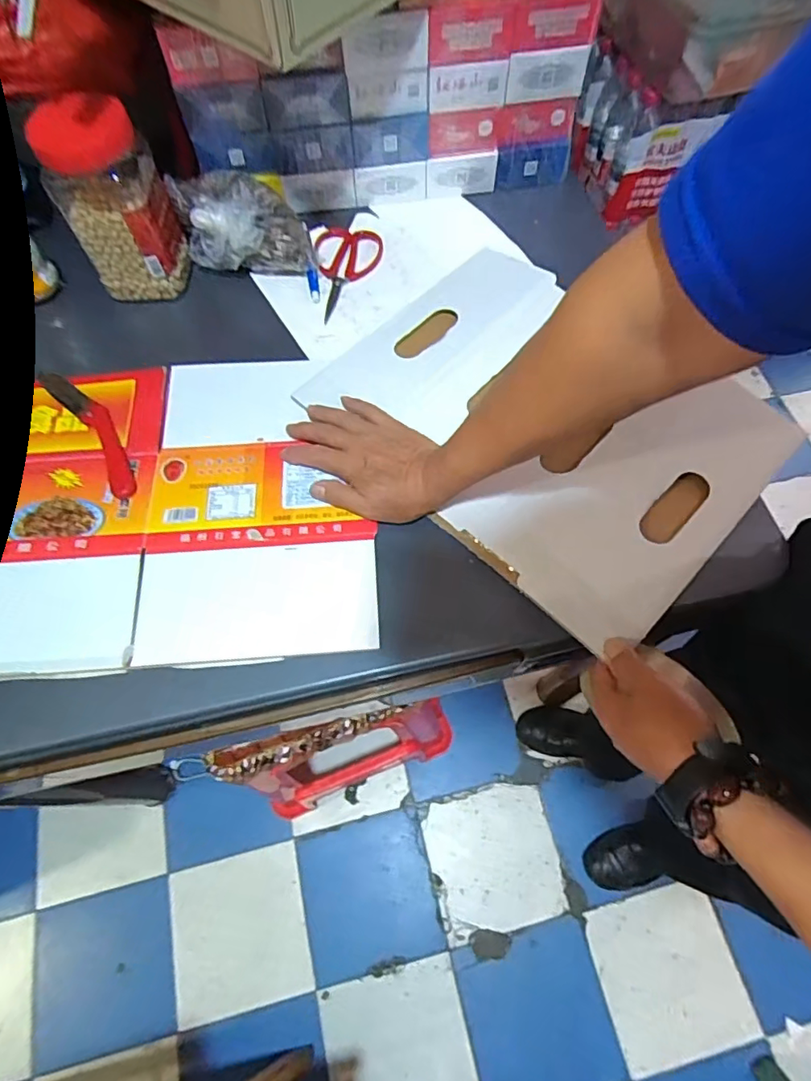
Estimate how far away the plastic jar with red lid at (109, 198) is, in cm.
57.7
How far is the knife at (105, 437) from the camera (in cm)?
54.2
